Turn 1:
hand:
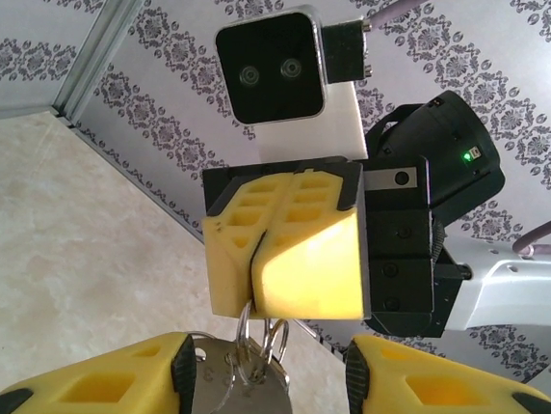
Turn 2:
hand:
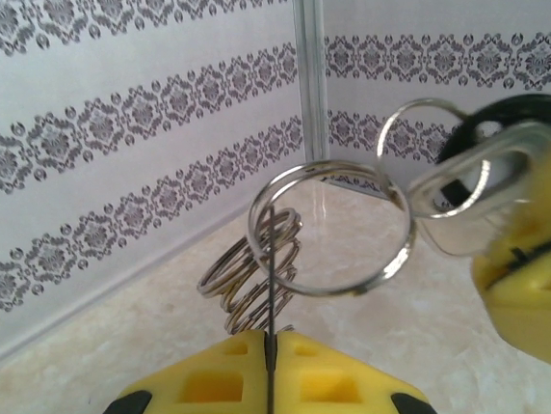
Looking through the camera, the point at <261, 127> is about six hundred eighty-two millimetres away.
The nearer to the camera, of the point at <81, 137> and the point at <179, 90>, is the point at <81, 137>.
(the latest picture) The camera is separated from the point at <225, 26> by five hundred sixty-nine millimetres.
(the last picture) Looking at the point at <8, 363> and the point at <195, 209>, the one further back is the point at <195, 209>.
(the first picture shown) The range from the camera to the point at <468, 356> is seven hundred thirty-one millimetres.
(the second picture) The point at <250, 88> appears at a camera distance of six hundred thirty-eight millimetres.
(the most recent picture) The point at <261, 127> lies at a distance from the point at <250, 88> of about seventy-four millimetres.
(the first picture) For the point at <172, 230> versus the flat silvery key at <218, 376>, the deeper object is the point at <172, 230>.
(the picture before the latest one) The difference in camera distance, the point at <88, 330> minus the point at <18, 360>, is sixty-seven millimetres.
